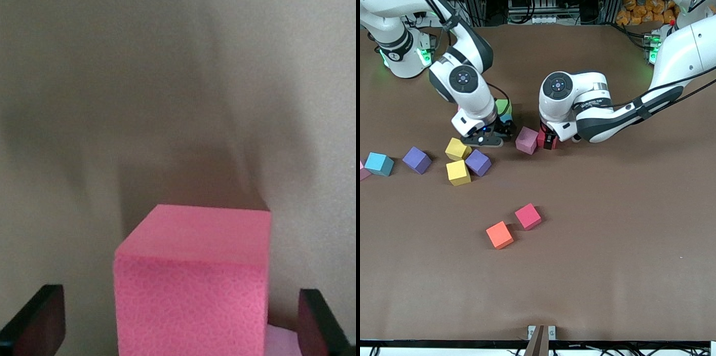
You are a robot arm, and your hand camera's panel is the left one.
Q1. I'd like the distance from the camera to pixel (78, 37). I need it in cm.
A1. I'd estimate 20.3 cm.

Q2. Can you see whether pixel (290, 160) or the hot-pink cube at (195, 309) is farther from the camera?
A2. Pixel (290, 160) is farther.

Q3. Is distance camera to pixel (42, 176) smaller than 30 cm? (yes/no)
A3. Yes.

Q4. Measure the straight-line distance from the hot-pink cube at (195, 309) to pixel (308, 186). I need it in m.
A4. About 0.083 m, straight-line.

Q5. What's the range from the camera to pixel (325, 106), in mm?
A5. 182 mm or so.

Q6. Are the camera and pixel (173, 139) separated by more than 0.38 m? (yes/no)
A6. No.

